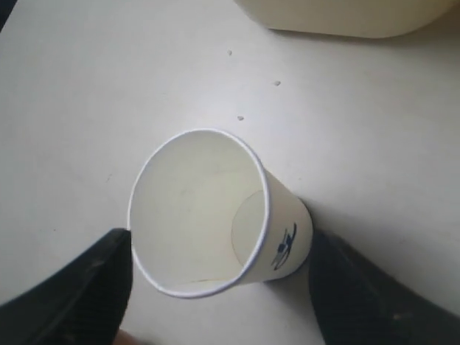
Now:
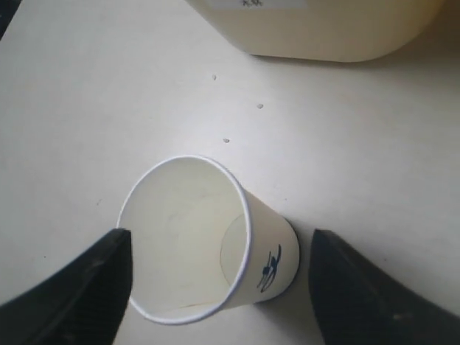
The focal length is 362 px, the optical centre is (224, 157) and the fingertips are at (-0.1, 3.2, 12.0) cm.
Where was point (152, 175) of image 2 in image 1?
[166, 149]
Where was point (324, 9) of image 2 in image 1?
out of view
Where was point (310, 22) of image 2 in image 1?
out of view
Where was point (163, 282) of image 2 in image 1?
[174, 256]
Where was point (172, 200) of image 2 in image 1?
[185, 174]
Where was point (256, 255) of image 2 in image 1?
[273, 233]
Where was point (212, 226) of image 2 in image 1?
[225, 204]
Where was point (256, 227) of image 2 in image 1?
[274, 206]
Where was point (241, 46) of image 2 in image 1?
[259, 20]
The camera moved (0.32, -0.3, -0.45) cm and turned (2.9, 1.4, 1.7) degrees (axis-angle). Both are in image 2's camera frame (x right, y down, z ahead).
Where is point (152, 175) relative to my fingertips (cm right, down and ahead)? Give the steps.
Match in image 1: (166, 149)
Lens distortion: small
Without the rotation = (166, 149) rotated by (-2.9, -1.4, -1.7) degrees = (157, 169)
Shift in y = 169 - 175 = -6 px, too small to triangulate
Estimated depth ≈ 18.4 cm
Right of the camera = (x - centre x) × depth / focal length = (152 - 224) × 18.4 / 362 = -3.7 cm
Down from the camera = (y - centre y) × depth / focal length = (175 - 157) × 18.4 / 362 = 0.9 cm
Offset = (right, down, depth) - fingertips = (-3.7, 0.9, 18.4) - (-0.1, 3.2, 12.0) = (-3.6, -2.3, 6.4) cm
Is that point where the fingertips would close? no
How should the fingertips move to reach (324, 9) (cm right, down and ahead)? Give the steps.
Match in image 1: out of view, so can't triangulate
Estimated depth ≈ 18.5 cm
Right of the camera = (x - centre x) × depth / focal length = (324 - 224) × 18.5 / 362 = 5.1 cm
Down from the camera = (y - centre y) × depth / focal length = (9 - 157) × 18.5 / 362 = -7.6 cm
Offset = (right, down, depth) - fingertips = (5.1, -7.6, 18.5) - (-0.1, 3.2, 12.0) = (5.2, -10.8, 6.5) cm
Is that point where the fingertips would close? no
